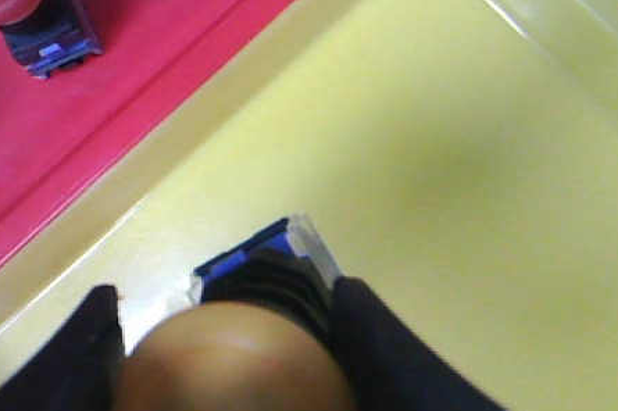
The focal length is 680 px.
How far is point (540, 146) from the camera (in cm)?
28.6
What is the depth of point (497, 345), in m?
0.275
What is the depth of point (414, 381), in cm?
8.1
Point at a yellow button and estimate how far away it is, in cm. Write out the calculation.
Location: (238, 395)
Endpoints: (115, 400), (353, 400)
Size in the image = 353 − 115 = 238 px
True size ≈ 3.2 cm
Distance from the camera = focal length × true size / size in the image = 680 × 3.2 / 238 = 9.1 cm
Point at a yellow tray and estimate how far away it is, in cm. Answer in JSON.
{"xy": [507, 152], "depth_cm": 28.7}
